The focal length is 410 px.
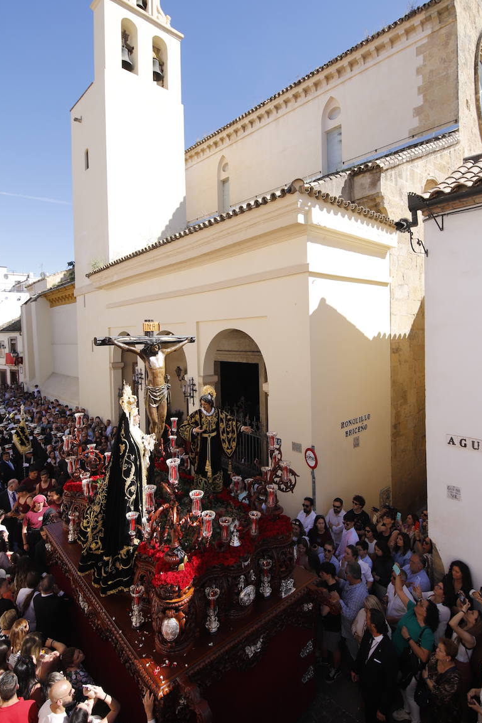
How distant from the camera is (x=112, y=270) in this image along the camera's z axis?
12.5 metres

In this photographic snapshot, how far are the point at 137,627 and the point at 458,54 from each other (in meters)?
12.9

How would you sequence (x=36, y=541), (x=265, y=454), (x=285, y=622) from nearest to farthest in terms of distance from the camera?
1. (x=285, y=622)
2. (x=36, y=541)
3. (x=265, y=454)

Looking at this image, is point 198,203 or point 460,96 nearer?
point 460,96

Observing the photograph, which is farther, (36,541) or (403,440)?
(403,440)

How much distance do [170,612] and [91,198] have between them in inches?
565

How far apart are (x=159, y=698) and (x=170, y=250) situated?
8198mm

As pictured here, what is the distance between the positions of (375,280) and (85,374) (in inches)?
439

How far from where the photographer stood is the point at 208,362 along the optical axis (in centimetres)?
909

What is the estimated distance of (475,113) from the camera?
35.2 ft

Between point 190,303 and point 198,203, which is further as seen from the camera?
point 198,203

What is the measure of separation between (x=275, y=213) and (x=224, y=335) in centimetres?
489

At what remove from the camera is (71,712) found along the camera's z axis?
3254 mm

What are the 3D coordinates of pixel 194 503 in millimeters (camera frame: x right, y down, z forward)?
(-443, 1328, 3944)

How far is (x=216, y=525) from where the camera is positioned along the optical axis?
16.4 ft

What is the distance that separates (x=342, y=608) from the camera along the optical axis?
15.5 feet

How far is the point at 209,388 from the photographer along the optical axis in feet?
20.2

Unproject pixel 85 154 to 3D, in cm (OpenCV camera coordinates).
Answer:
(-582, -773, 1468)

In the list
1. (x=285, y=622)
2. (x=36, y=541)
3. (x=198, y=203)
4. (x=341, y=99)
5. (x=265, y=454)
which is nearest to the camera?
(x=285, y=622)

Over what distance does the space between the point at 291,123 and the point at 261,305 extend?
9497 mm

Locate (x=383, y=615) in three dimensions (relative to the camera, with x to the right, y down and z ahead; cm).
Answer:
(132, 235, 393)

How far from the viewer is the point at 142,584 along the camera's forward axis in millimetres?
3890

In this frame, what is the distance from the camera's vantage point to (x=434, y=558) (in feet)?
17.4
